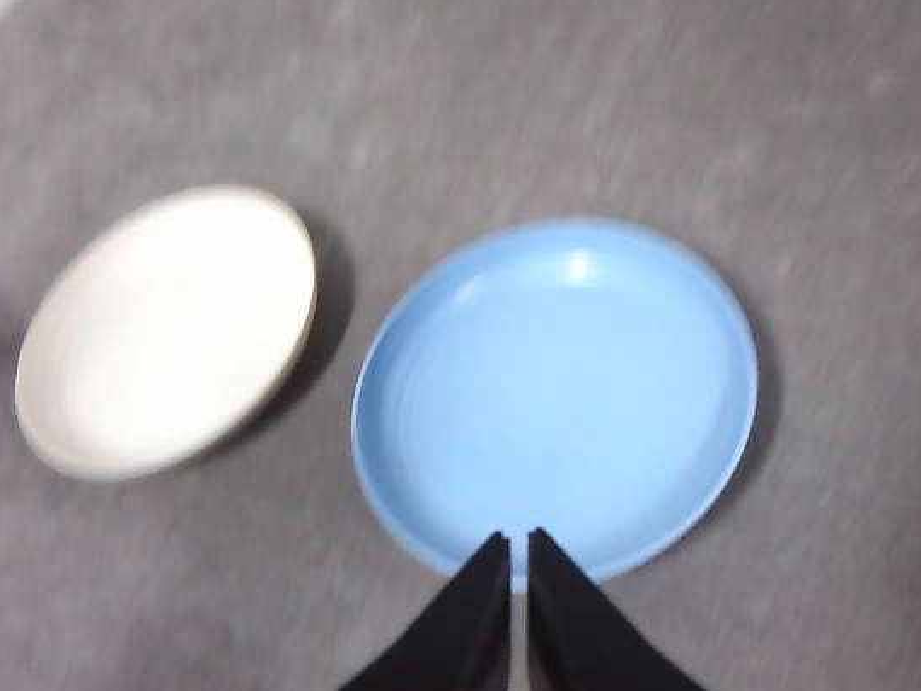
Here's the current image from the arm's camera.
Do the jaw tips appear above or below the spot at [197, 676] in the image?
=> In the image, the jaw tips are above the spot at [197, 676].
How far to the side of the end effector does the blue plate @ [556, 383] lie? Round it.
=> Just about 2 cm to the right.
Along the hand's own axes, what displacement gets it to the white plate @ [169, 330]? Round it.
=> Shift 22 cm to the left, 8 cm down and 36 cm forward.
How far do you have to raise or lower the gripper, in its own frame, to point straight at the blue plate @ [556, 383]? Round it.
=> In the gripper's own frame, the vertical correction needed to align with the blue plate @ [556, 383] is 8 cm down.
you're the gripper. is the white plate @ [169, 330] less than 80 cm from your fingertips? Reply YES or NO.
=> YES
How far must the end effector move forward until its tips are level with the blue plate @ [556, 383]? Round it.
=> 27 cm forward.
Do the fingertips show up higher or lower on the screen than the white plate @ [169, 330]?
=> In the picture, the fingertips appear lower than the white plate @ [169, 330].
